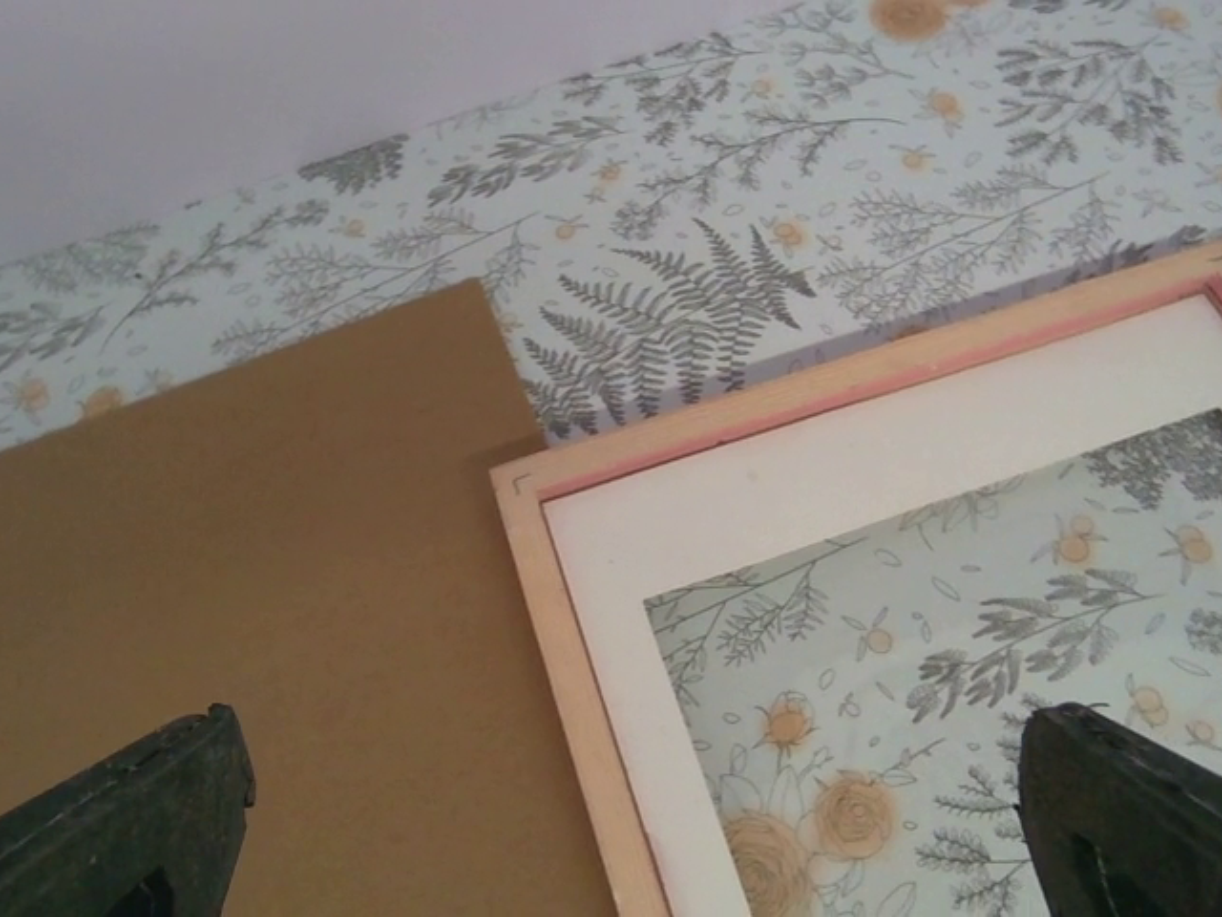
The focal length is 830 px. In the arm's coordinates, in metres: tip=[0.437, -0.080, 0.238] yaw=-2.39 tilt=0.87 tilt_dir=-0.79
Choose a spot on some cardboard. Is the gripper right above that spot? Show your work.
Cardboard: pixel (235, 549)
Going straight down, the gripper lands at: (654, 811)
Offset right in the image ≈ -0.173 m
Offset up in the image ≈ 0.103 m
Image right, in the arm's axes = (cos(yaw), sin(yaw)) = (cos(-2.39), sin(-2.39)) = (-0.731, -0.683)
Image up, in the arm's axes = (-sin(yaw), cos(yaw)) = (0.683, -0.731)
Move = offset right × image right + offset up × image up = -0.173 × (-0.731, -0.683) + 0.103 × (0.683, -0.731) = (0.197, 0.043) m
Goal = tip + move = (0.437, -0.080) + (0.197, 0.043) = (0.634, -0.037) m
Length of the move = √(0.197² + 0.043²) = 0.202 m
Lined up (within 0.02 m)? 0.202 ≥ 0.02, so no
